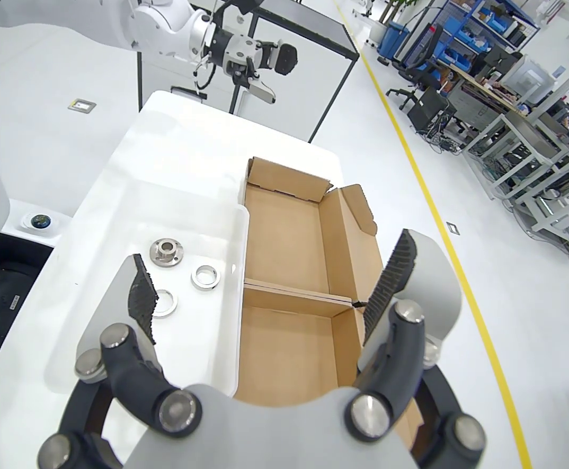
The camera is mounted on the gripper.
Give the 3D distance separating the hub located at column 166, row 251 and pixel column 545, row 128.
I'd say 486.3 centimeters.
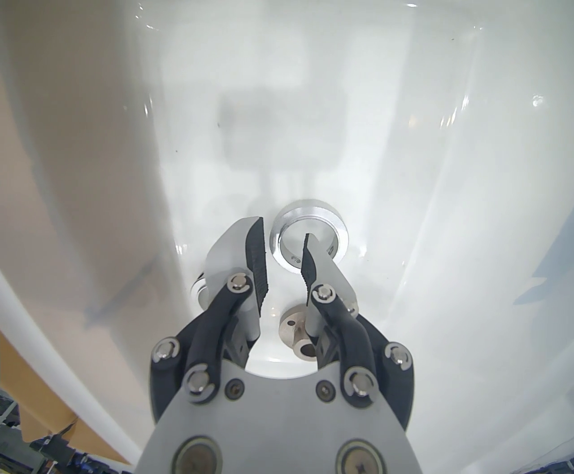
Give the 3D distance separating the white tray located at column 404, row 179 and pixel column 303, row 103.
I'd say 7.3 centimeters.
